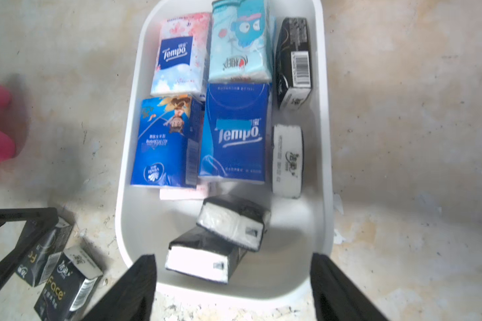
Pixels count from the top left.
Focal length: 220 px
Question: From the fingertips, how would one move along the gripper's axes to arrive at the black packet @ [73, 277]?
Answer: Left by 15 cm; down by 12 cm; forward by 8 cm

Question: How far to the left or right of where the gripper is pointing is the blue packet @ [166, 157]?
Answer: Left by 5 cm

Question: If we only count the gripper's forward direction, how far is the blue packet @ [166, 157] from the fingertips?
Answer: 9 cm

